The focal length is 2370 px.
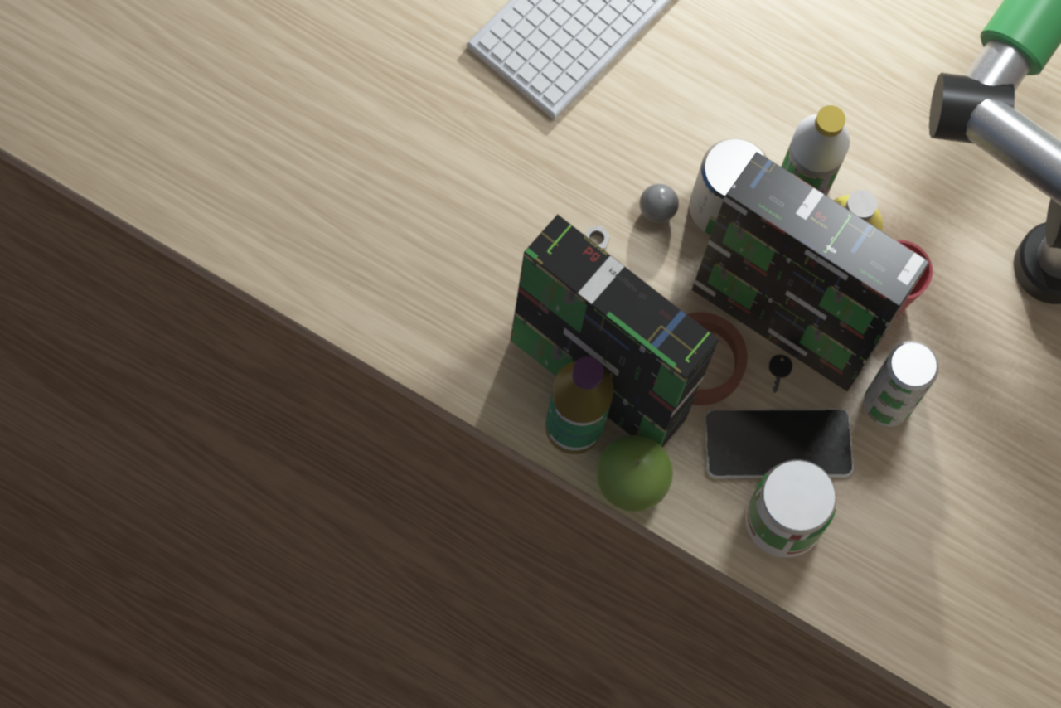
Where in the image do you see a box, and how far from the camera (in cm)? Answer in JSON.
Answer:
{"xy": [610, 329], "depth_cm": 227.9}

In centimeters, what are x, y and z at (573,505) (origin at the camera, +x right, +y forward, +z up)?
(6.0, 332.5, -21.2)

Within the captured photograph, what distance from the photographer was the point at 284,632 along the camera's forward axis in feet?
10.64

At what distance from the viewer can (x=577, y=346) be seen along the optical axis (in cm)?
238.8

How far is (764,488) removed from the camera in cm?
238.2

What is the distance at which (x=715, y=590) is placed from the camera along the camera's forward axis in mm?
3298

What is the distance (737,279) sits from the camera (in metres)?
2.45

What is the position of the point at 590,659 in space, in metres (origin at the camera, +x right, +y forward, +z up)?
(0.083, 3.256, -0.419)

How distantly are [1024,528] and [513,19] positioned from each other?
78.3 centimetres

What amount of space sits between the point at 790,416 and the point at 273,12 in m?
0.72

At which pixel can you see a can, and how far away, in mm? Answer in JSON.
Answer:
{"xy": [901, 383], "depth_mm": 2392}

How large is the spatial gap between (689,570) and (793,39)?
0.92 m

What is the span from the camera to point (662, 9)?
8.706 ft

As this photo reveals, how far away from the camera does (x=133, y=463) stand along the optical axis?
10.850ft

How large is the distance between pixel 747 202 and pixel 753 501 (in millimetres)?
322

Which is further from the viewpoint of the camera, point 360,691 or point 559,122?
point 360,691

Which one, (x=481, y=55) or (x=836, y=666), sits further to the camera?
(x=836, y=666)

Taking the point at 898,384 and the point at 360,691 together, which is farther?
the point at 360,691

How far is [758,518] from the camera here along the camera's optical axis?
7.879 feet
